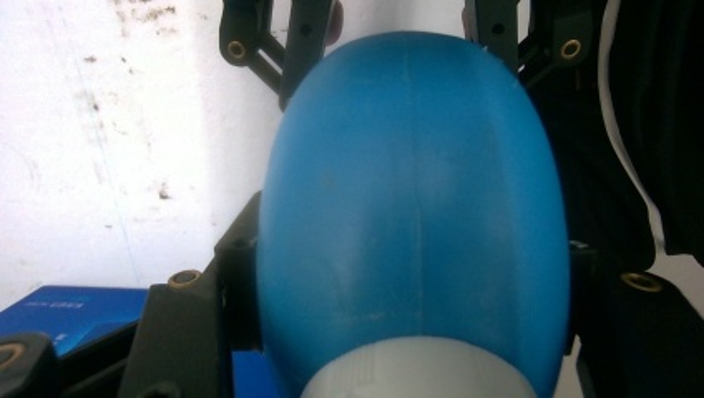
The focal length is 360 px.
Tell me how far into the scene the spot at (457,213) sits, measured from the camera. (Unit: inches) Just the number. 2.5
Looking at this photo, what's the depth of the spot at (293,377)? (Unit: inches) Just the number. 2.7
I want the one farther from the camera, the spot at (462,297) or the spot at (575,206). spot at (575,206)
